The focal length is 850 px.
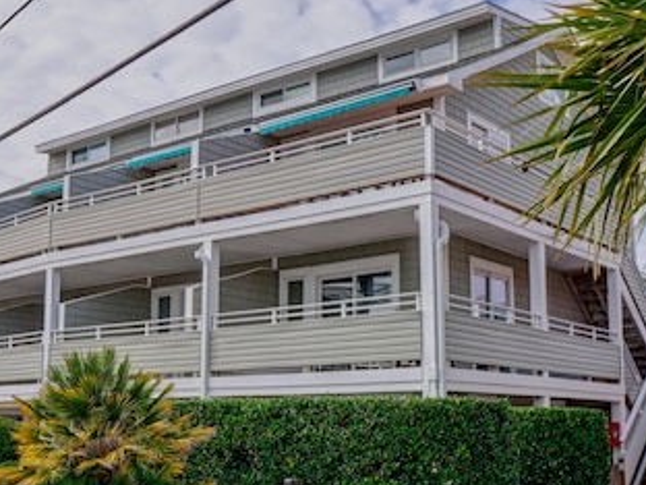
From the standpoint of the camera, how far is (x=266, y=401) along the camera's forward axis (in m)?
11.5

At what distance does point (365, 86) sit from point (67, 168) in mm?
12058

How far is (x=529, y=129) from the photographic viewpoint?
21395 millimetres

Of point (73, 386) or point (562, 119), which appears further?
point (73, 386)

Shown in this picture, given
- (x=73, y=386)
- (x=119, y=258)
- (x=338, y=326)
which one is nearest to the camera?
(x=73, y=386)

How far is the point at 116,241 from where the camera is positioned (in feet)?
62.4

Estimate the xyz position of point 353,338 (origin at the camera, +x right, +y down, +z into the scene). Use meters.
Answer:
(0.51, 1.66, 14.51)

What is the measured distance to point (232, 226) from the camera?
16.8 meters

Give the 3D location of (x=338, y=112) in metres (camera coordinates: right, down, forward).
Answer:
(0.33, -2.72, 18.28)

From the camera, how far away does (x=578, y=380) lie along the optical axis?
18583 millimetres

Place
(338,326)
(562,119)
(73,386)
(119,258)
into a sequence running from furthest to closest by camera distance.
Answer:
(119,258) → (338,326) → (73,386) → (562,119)

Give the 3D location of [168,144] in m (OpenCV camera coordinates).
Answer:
(-4.61, -2.91, 25.56)

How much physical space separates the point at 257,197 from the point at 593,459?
7.82 metres

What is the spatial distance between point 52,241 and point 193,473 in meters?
10.2

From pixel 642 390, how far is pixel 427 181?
8124mm

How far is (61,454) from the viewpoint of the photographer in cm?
923

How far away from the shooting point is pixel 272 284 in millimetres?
19671

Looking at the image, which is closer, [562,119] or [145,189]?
[562,119]

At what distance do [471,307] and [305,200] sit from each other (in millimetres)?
4118

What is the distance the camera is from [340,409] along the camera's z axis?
10540 millimetres

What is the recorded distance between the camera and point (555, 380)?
55.5ft

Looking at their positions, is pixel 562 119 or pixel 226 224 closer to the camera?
pixel 562 119

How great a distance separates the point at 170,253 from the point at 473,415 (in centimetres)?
1010
